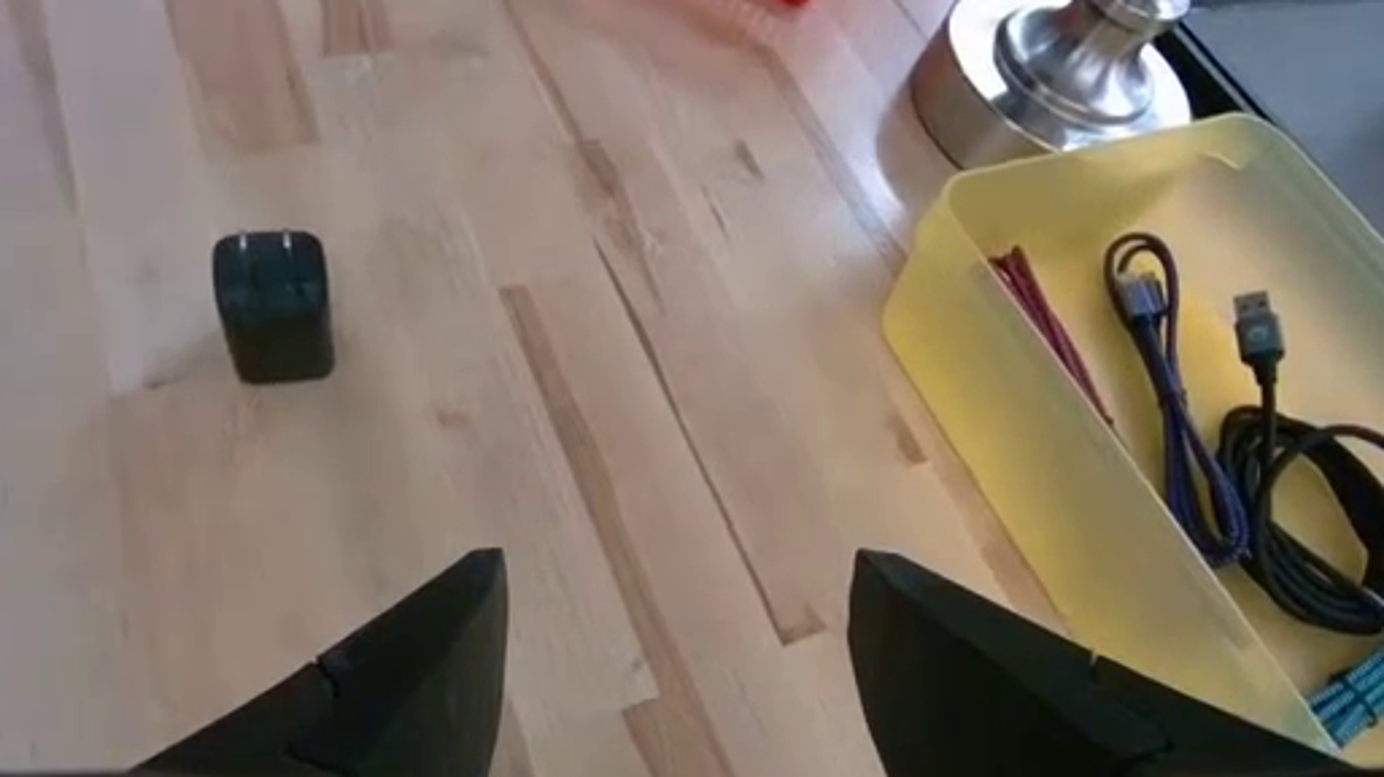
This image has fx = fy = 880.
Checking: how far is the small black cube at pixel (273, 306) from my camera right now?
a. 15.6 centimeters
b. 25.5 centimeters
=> b
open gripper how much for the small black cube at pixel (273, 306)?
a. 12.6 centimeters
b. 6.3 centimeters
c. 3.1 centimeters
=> c
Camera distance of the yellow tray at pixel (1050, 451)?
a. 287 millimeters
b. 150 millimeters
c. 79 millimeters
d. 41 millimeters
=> a
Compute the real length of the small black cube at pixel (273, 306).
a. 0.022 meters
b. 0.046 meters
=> b
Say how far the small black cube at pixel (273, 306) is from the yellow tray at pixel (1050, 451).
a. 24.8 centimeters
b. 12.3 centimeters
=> a
